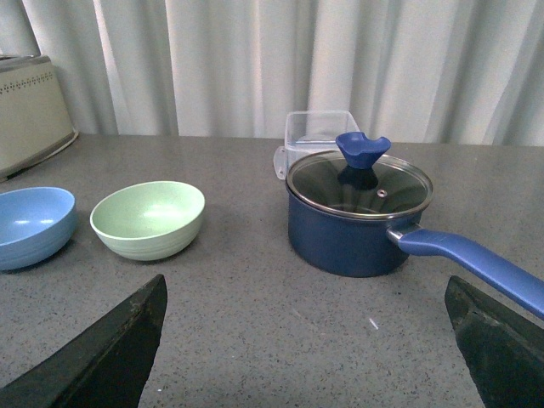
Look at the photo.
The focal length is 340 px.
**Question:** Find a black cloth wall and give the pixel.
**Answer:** I'd need a view that shows the black cloth wall, and this one doesn't.

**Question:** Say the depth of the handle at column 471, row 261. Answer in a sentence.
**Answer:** Along the camera's viewing axis, the handle at column 471, row 261 is 26.1 centimeters out.

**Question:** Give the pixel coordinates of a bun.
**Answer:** I can't tell, because I don't see any bun.

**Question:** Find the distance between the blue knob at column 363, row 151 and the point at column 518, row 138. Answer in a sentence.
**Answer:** The distance separating the blue knob at column 363, row 151 and the point at column 518, row 138 is roughly 62.9 centimeters.

